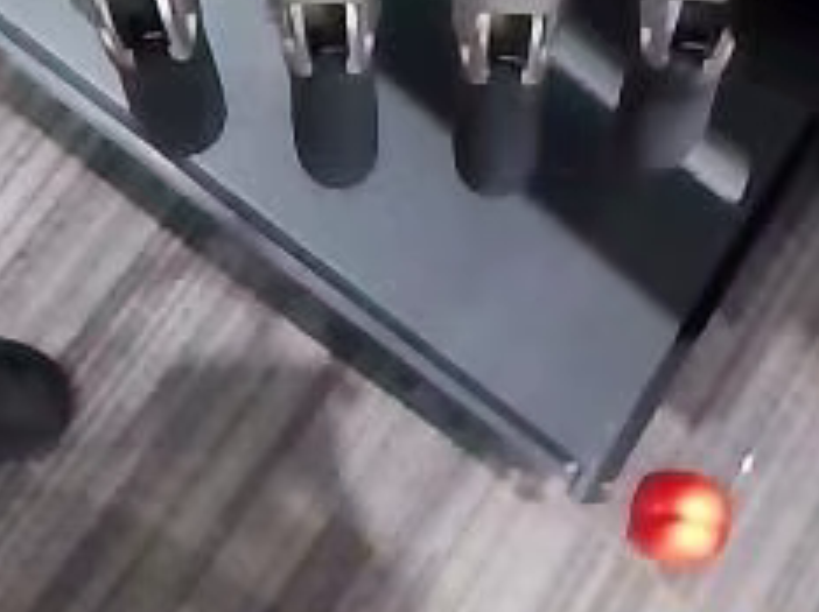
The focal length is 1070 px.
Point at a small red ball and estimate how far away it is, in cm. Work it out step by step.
Position in the image: (677, 515)
Opposite edges: (626, 513), (731, 526)
Size in pixels = √((731 - 626)² + (526 - 513)²) = 106 px
Actual size ≈ 6.1 cm
Depth = focal length · actual size / size in pixels = 1070 · 6.1 / 106 = 61.6 cm
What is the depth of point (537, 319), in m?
0.498
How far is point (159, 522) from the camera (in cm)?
57.4
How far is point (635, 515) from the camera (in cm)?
64.3
